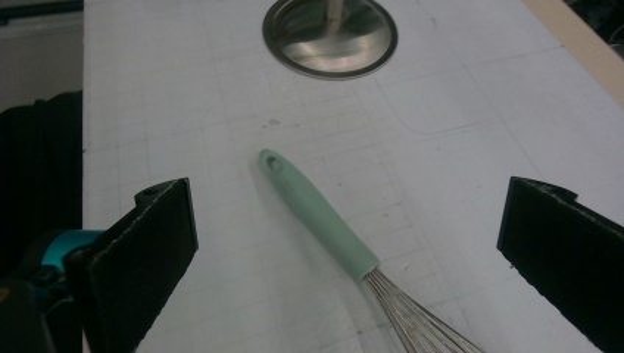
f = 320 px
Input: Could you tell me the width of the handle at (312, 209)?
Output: 0.9 in
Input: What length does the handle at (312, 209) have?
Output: 4.8 in
